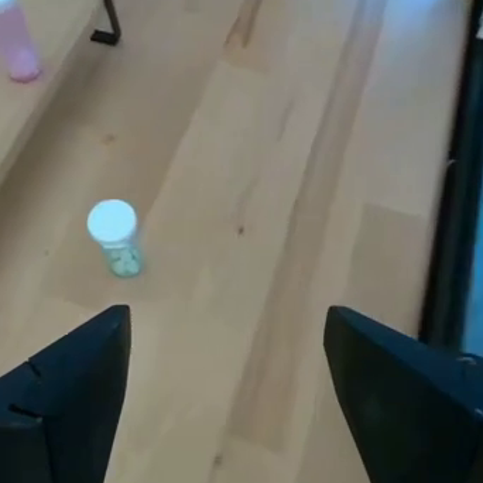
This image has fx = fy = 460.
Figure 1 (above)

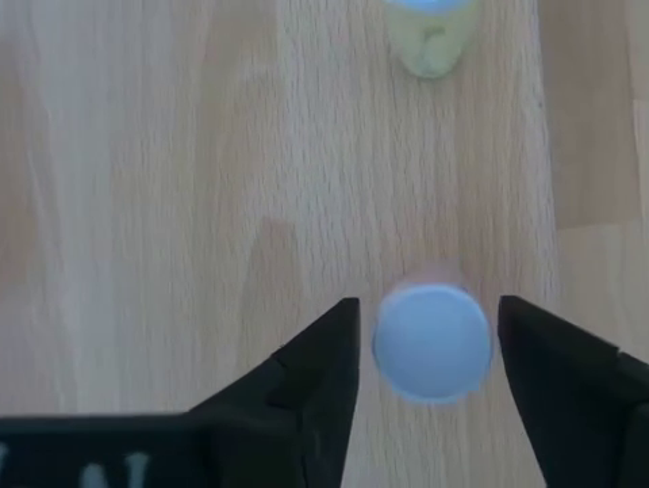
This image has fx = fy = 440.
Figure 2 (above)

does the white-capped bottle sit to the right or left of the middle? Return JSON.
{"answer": "right"}

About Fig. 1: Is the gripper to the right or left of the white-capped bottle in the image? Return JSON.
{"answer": "right"}

